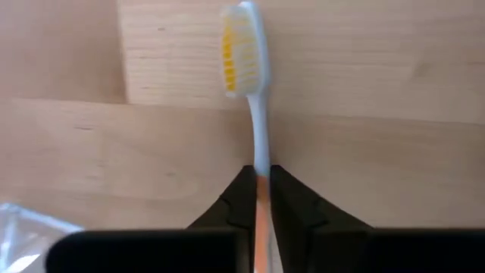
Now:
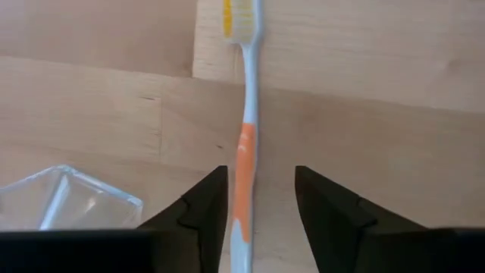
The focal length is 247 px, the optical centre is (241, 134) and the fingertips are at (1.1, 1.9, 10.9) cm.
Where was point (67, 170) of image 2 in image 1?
[14, 210]
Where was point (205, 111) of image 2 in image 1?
[149, 139]
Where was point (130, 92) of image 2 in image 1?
[64, 123]
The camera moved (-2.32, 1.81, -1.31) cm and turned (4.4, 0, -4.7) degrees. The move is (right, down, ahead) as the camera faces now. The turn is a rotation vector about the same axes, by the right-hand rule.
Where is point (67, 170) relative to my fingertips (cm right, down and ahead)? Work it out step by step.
In image 1: (14, 210)
Lens distortion: small
With the camera's turn undone = (14, 210) rotated by (-4.4, 0, 4.7) degrees = (2, 212)
Disparity in x = 2 - 67 = -65 px
Pixels from centre = 2 - 241 = -239 px
Depth = (focal length * move right - pixels from centre * move ahead) / disparity = (247 * (-2.32) - (-239) * (-1.31)) / (-65) = (-573.04 - 313.09) / (-65) = -886.13 / (-65) = 13.6 cm
Right of the camera = (x - centre x) * depth / focal length = (67 - 241) * 13.6 / 247 = -9.6 cm
Down from the camera = (y - centre y) * depth / focal length = (170 - 134) * 13.6 / 247 = 2.0 cm
From the fingertips = (right, down, depth) - fingertips = (-9.6, 2.0, 13.6) - (1.1, 1.9, 10.9) = (-10.7, 0.1, 2.7) cm
Between the fingers? no
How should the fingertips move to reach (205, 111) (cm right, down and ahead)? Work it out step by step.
In image 1: (149, 139)
Lens distortion: small
With the camera's turn undone = (149, 139) rotated by (-4.4, 0, 4.7) degrees = (148, 150)
Disparity in x = 148 - 205 = -57 px
Pixels from centre = 148 - 241 = -93 px
Depth = (focal length * move right - pixels from centre * move ahead) / disparity = (247 * (-2.32) - (-93) * (-1.31)) / (-57) = (-573.04 - 121.83) / (-57) = -694.87 / (-57) = 12.2 cm
Right of the camera = (x - centre x) * depth / focal length = (205 - 241) * 12.2 / 247 = -1.8 cm
Down from the camera = (y - centre y) * depth / focal length = (111 - 134) * 12.2 / 247 = -1.1 cm
From the fingertips = (right, down, depth) - fingertips = (-1.8, -1.1, 12.2) - (1.1, 1.9, 10.9) = (-2.9, -3.0, 1.3) cm
Between the fingers? no
